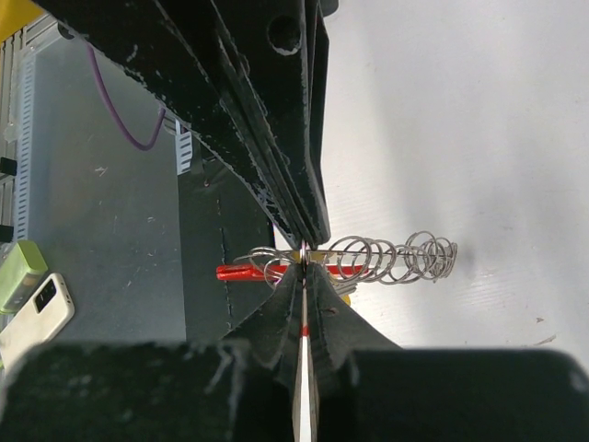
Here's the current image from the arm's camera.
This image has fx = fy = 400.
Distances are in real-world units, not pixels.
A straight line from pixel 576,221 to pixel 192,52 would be 336 mm long.
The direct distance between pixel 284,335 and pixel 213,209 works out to 422 mm.
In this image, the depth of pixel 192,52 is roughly 92 mm.
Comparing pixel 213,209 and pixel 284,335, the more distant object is pixel 213,209.
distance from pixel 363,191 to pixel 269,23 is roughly 324 mm
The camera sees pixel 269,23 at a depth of 89 mm.
